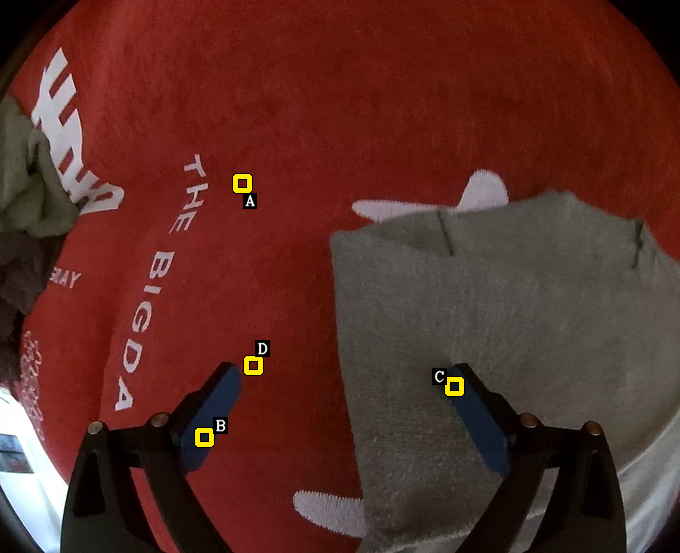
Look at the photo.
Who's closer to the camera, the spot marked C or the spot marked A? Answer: Closer: the spot marked C
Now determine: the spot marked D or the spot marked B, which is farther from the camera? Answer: My answer is the spot marked D.
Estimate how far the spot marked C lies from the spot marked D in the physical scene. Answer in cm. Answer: Close to 13.5 centimetres.
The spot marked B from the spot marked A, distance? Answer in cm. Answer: About 23.4 centimetres.
